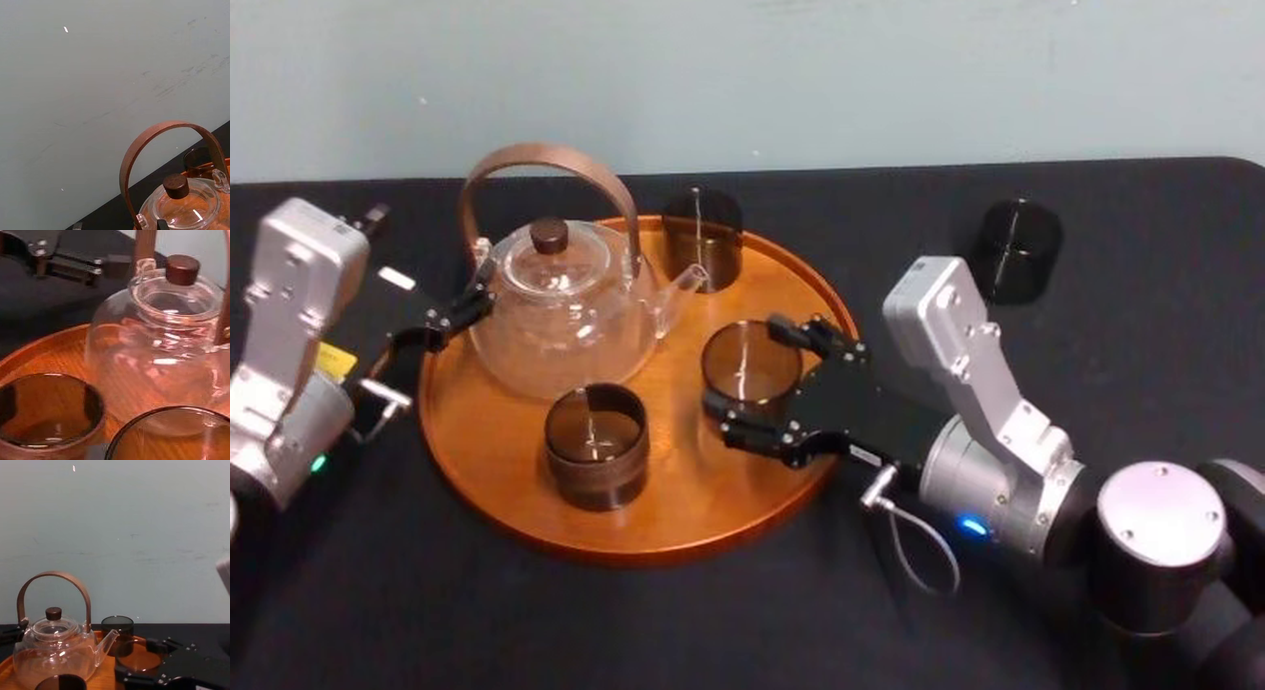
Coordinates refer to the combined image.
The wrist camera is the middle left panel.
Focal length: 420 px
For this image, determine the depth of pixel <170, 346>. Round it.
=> 29 centimeters
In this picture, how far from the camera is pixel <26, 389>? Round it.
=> 29 centimeters
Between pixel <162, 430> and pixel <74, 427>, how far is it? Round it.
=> 12 centimeters
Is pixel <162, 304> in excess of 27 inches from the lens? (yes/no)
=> No
